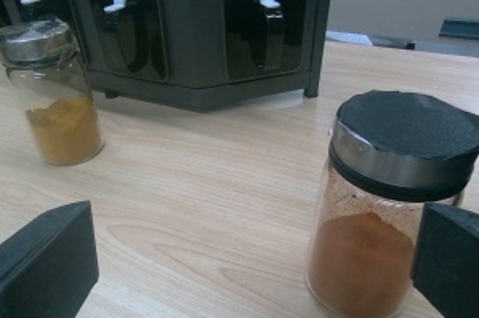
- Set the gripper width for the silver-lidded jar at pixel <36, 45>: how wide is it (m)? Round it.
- ~0.06 m
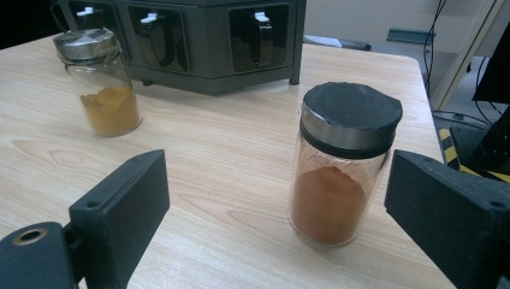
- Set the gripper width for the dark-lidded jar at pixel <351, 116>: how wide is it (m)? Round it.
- ~0.06 m
